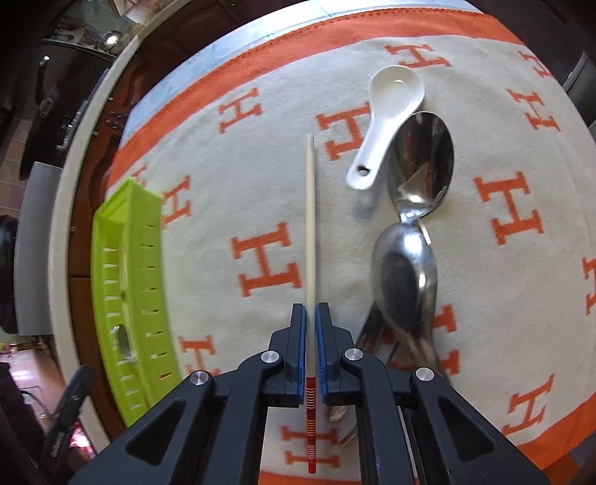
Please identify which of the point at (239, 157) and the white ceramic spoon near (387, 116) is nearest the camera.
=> the white ceramic spoon near (387, 116)
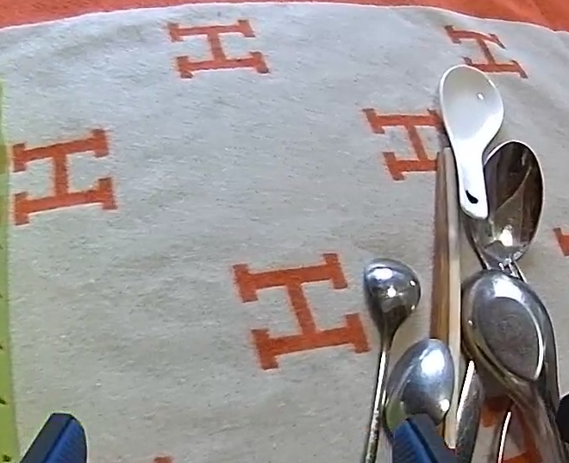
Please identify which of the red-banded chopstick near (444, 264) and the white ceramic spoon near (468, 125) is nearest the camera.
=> the red-banded chopstick
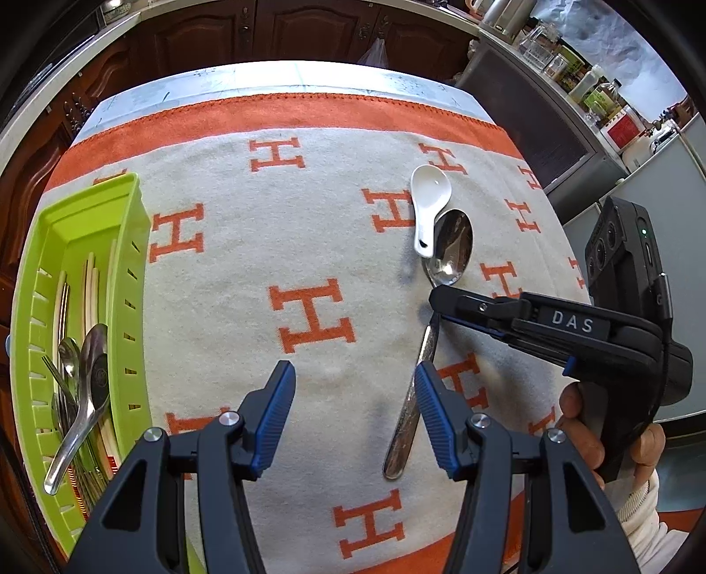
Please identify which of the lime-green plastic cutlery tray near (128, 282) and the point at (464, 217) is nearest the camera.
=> the lime-green plastic cutlery tray near (128, 282)
